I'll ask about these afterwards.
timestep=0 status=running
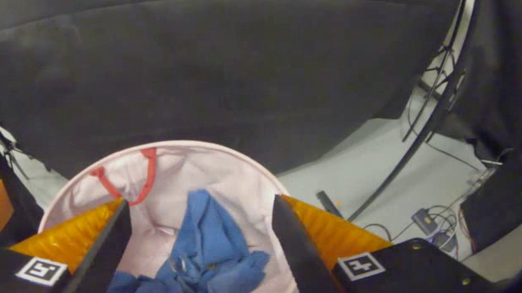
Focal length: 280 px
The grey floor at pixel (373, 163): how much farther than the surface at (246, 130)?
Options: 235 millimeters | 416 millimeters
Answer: 416 millimeters
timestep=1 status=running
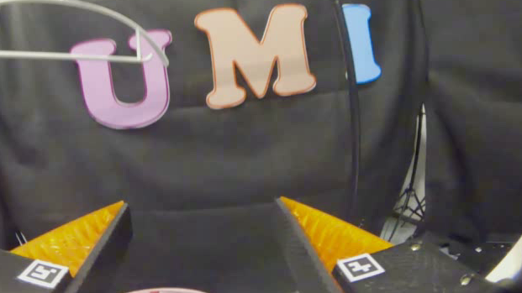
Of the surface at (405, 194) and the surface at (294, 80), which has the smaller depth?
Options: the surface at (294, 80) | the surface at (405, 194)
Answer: the surface at (294, 80)
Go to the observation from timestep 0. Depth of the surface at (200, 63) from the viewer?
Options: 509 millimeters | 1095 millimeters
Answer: 509 millimeters
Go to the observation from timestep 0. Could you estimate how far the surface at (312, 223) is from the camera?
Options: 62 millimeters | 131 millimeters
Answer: 131 millimeters
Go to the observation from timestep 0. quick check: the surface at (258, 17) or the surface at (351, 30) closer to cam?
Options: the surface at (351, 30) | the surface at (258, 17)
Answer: the surface at (258, 17)
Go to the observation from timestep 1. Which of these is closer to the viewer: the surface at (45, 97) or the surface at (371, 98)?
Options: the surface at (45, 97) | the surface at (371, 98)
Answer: the surface at (45, 97)
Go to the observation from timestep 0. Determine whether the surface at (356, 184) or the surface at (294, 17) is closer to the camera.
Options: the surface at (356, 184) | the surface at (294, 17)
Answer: the surface at (294, 17)
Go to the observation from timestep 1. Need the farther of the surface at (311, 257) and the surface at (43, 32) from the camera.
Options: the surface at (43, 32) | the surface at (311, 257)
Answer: the surface at (43, 32)
